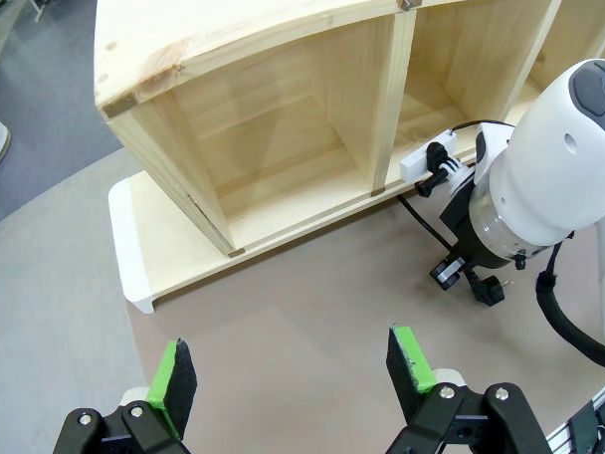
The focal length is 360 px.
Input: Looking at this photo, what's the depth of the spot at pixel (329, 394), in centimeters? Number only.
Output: 42
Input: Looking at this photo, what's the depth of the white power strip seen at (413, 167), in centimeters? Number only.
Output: 35
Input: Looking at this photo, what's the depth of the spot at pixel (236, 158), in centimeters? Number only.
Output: 48
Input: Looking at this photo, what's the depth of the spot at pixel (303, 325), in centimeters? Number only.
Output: 46
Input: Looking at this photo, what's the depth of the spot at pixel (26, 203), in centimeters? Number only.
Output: 144
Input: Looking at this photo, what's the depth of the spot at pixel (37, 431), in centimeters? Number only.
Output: 102
